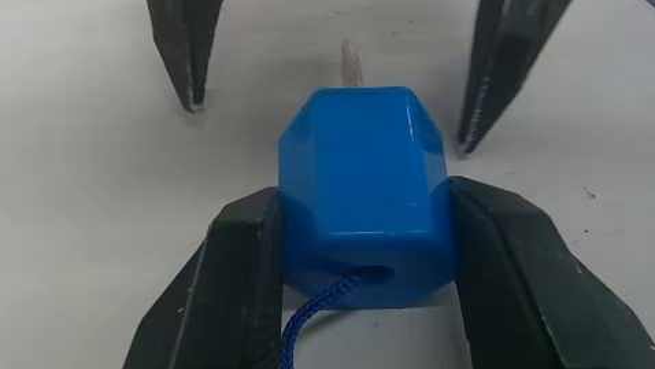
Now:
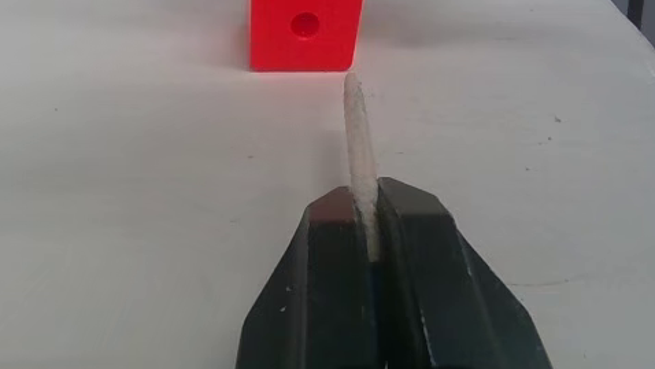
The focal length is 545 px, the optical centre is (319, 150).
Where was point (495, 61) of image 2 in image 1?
hidden
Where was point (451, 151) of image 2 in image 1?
hidden
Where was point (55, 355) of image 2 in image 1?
out of view
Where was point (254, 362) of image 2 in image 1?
on the gripper
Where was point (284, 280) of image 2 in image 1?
on the gripper
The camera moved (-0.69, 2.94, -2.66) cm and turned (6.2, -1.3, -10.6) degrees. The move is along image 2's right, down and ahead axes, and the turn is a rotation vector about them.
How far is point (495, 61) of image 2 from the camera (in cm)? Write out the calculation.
Match in image 1: hidden, so can't triangulate
Depth by eye ≈ 16.2 cm
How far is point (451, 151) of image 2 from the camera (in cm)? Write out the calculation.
Match in image 1: hidden, so can't triangulate
Depth by eye ≈ 13.0 cm
